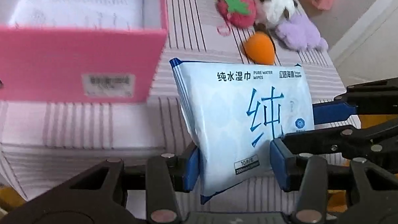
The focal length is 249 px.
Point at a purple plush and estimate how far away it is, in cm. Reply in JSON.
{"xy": [298, 35], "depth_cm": 41.3}
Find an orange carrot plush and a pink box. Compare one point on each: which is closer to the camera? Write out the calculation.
Orange carrot plush: pixel (259, 46), depth ≈ 35.3 cm
Pink box: pixel (66, 61), depth ≈ 16.9 cm
Compare the depths: 16.9 < 35.3
Answer: pink box
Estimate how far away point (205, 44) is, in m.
0.349
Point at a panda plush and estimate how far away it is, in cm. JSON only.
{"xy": [277, 3], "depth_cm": 38.8}
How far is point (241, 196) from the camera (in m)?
0.238
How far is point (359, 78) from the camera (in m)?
1.346
